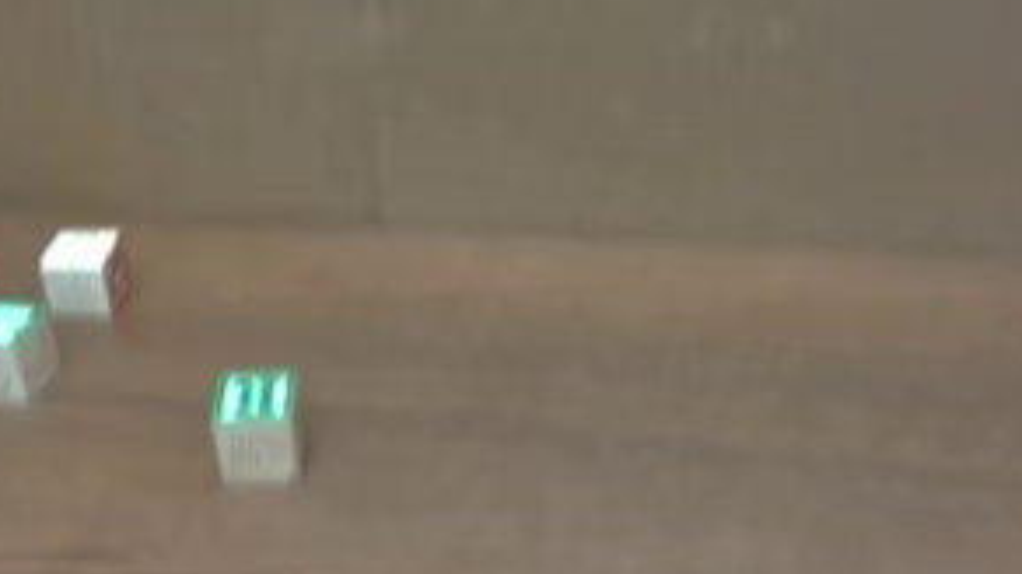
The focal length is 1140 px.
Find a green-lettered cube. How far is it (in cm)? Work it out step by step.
Pixel: (257, 397)
Edge pixels: (255, 372), (255, 481)
Apparent size = 481 - 372 = 109 px
Physical size ~ 4.1 cm
Depth = focal length * physical size / apparent size = 1140 * 4.1 / 109 = 42.9 cm
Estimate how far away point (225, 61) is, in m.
0.57
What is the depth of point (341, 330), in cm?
52.0
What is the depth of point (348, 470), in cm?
43.4
